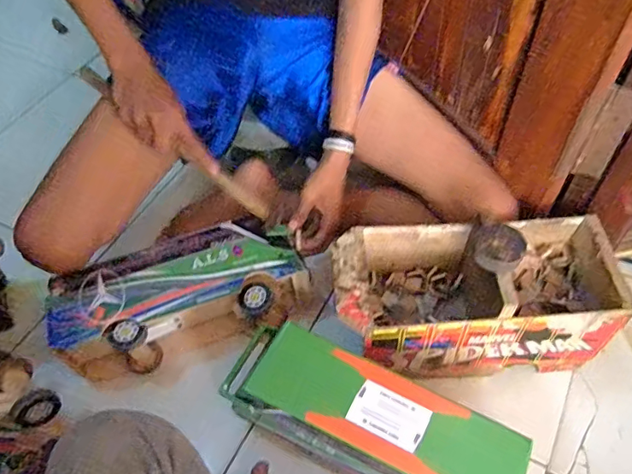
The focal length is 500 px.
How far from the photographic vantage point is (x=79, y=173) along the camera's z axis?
0.727 m

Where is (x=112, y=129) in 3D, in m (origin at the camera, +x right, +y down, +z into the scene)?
(-0.273, -0.139, 0.726)

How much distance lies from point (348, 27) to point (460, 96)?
0.653 ft

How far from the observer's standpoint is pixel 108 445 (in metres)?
0.462

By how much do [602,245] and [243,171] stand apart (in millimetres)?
569

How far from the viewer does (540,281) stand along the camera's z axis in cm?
70.2

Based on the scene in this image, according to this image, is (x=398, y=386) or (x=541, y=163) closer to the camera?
(x=398, y=386)

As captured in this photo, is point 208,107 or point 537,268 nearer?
point 537,268

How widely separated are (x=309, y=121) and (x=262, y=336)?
378 mm

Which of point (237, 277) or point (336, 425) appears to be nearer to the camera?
point (336, 425)

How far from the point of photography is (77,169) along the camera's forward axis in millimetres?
725

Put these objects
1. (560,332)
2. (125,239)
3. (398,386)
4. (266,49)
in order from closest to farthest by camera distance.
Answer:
(398,386) → (560,332) → (266,49) → (125,239)

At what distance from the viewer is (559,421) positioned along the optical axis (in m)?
0.676

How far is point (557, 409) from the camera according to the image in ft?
2.240

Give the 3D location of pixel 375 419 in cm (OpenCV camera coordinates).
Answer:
(6.7, 20.6, 53.4)

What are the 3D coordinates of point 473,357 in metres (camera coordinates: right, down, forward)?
(0.218, 0.168, 0.659)

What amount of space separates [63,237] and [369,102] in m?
0.479

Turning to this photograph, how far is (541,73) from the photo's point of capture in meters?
0.626

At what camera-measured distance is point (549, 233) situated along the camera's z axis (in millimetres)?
710

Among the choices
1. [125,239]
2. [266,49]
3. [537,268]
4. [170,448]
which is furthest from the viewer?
[125,239]

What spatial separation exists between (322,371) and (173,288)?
26.7 cm

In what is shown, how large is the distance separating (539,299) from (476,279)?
9.1 cm

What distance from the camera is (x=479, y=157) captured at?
2.536ft
